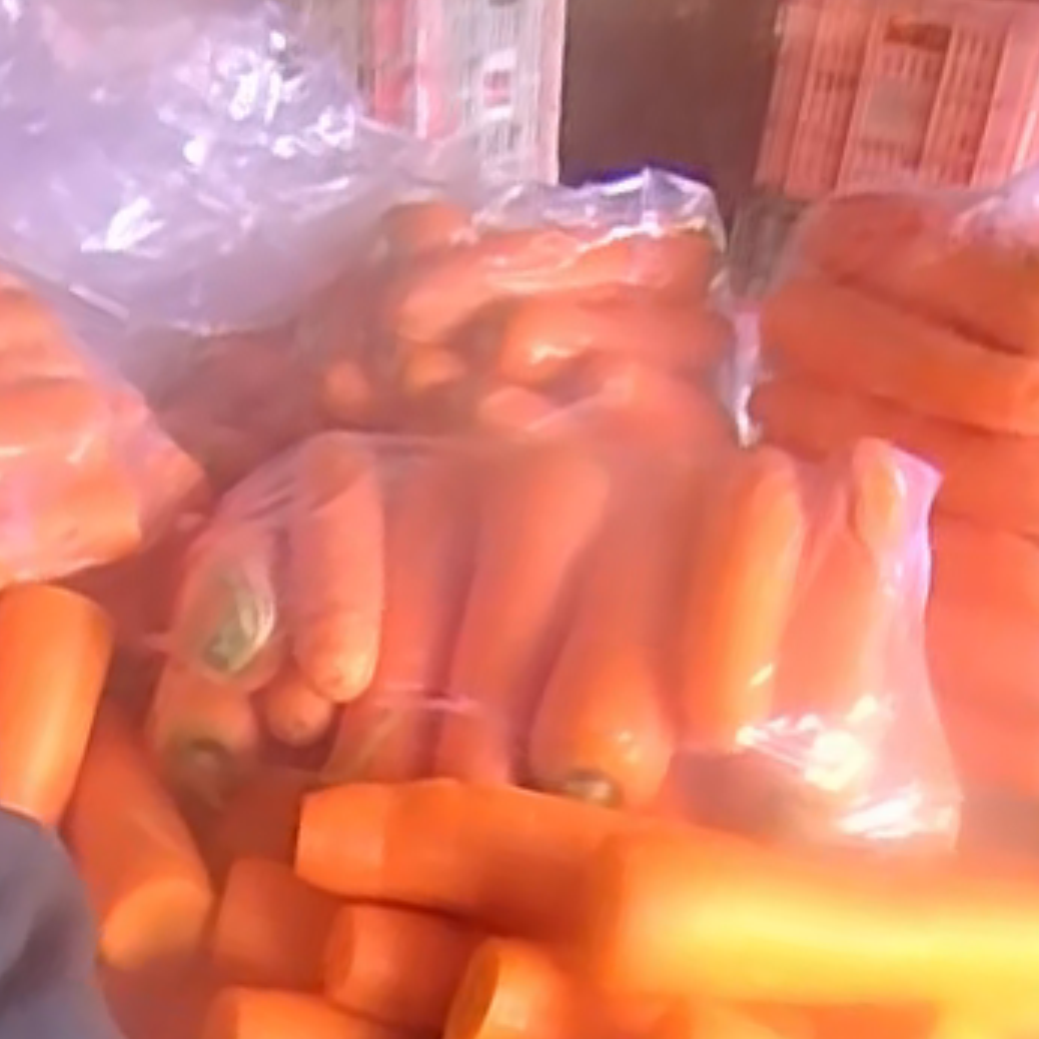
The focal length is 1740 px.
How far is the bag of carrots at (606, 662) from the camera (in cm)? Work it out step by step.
Endpoints: (155, 636), (926, 647)
Physical size ≈ 35.6 cm
Size in pixels = √((926 - 155)² + (647 - 636)²) = 771 px
Distance = focal length · physical size / size in pixels = 1740 · 35.6 / 771 = 80.3 cm
